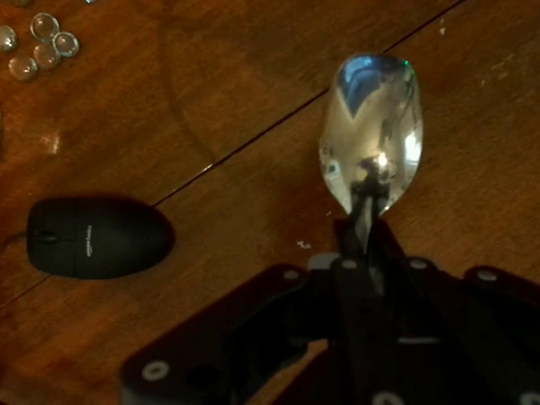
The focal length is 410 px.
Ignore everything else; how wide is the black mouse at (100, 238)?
2.4 inches
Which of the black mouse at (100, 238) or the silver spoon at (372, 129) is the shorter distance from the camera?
That's the silver spoon.
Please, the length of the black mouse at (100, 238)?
Roughly 4.2 inches.
